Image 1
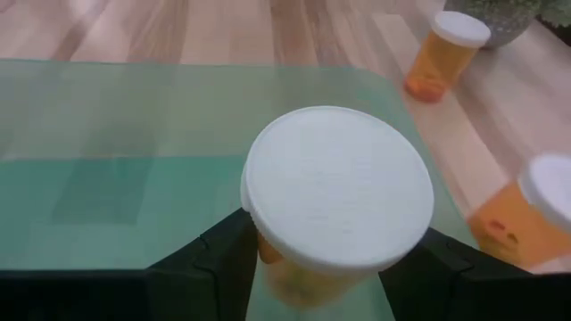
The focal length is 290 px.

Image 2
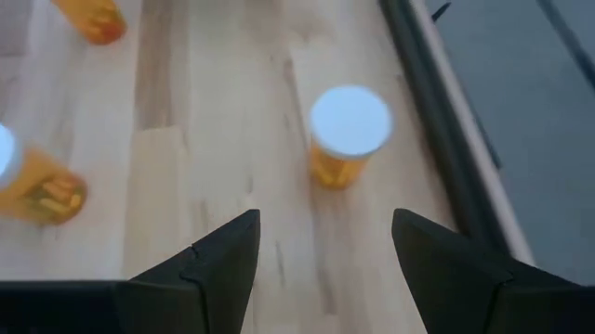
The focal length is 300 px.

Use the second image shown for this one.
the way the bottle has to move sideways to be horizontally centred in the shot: right.
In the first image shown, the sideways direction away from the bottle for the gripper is left.
